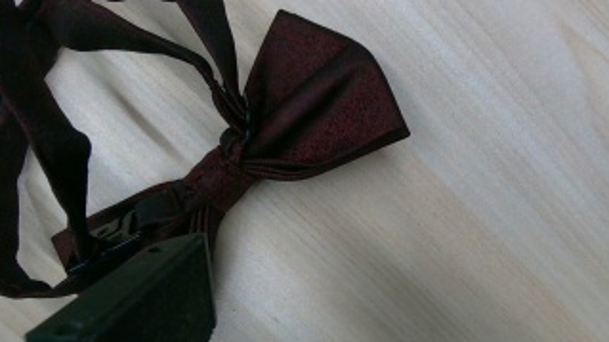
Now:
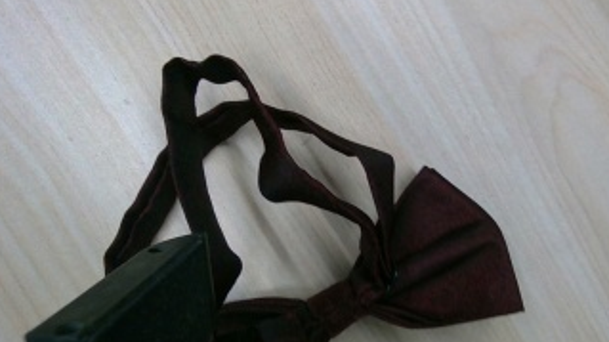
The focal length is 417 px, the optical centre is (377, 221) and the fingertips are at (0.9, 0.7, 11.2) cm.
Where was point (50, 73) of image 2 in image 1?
out of view
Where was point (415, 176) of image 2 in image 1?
[271, 23]
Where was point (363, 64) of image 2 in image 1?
out of view
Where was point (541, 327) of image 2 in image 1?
[448, 153]
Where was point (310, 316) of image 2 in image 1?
[183, 186]
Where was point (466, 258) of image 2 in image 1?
[338, 91]
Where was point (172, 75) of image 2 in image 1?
out of view
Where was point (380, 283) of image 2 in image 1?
[241, 131]
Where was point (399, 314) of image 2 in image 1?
[276, 164]
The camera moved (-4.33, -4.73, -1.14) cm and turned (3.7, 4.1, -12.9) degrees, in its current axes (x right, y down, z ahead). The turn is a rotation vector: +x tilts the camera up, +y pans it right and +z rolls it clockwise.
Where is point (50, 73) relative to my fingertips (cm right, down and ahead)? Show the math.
Same point in image 1: out of view, so can't triangulate
Depth ≈ 14.3 cm
Right of the camera = (x - centre x) * depth / focal length = (50 - 377) * 14.3 / 417 = -11.2 cm
Down from the camera = (y - centre y) * depth / focal length = (73 - 221) * 14.3 / 417 = -5.1 cm
Offset = (right, down, depth) - fingertips = (-11.2, -5.1, 14.3) - (0.9, 0.7, 11.2) = (-12.1, -5.8, 3.1) cm
Between the fingers? no
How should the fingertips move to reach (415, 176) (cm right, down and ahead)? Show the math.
Same point in image 1: (271, 23)
Lens distortion: small
Without the rotation = (271, 23) rotated by (-3.7, -4.1, 12.9) degrees = (286, 30)
Shift in y = 30 - 176 = -146 px
Pixels from centre = 30 - 221 = -191 px
Depth = (focal length * move down - pixels from centre * move ahead) / shift = (417 * (-4.73) - (-191) * (-1.14)) / (-146) = (-1972.41 - 217.74) / (-146) = -2190.15 / (-146) = 15.0 cm
Right of the camera = (x - centre x) * depth / focal length = (415 - 377) * 15.0 / 417 = 1.4 cm
Down from the camera = (y - centre y) * depth / focal length = (176 - 221) * 15.0 / 417 = -1.6 cm
Offset = (right, down, depth) - fingertips = (1.4, -1.6, 15.0) - (0.9, 0.7, 11.2) = (0.5, -2.3, 3.8) cm
Between the fingers? no
